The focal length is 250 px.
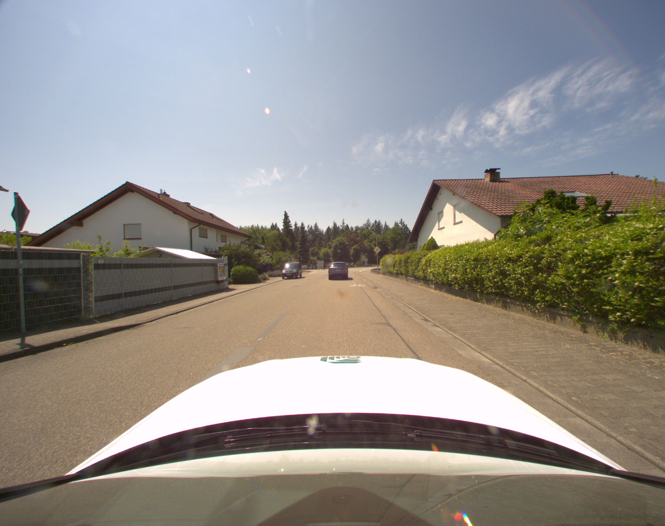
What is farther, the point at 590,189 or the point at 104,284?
the point at 590,189

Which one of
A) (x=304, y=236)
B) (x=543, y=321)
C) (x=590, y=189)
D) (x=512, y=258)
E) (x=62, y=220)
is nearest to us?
(x=543, y=321)

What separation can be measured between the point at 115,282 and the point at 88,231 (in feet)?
60.0

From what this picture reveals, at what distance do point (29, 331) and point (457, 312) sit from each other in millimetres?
10697

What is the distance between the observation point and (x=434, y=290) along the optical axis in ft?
39.0

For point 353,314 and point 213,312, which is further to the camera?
point 213,312

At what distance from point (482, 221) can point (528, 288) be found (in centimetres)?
906

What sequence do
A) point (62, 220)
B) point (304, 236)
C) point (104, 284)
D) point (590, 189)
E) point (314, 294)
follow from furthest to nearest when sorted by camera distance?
point (304, 236) > point (62, 220) > point (590, 189) > point (314, 294) > point (104, 284)

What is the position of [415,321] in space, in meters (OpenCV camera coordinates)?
(2.01, 1.53, 6.40)

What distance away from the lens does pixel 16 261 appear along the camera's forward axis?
5.98m

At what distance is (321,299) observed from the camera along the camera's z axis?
10.5 m

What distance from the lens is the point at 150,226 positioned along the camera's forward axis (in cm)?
2054

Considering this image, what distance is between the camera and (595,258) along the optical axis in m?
4.24

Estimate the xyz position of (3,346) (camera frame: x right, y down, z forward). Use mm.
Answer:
(-6360, 1599, 4741)

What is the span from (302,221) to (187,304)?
64.2 meters

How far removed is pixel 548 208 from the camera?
291 inches

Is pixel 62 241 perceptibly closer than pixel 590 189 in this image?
No

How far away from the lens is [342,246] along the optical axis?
248 ft

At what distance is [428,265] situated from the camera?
1230 cm

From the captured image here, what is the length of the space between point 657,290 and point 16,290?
12.6 meters

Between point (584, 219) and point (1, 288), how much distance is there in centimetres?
1410

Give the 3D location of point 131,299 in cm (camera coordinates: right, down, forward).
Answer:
(-742, 135, 897)

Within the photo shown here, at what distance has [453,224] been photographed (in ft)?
60.2
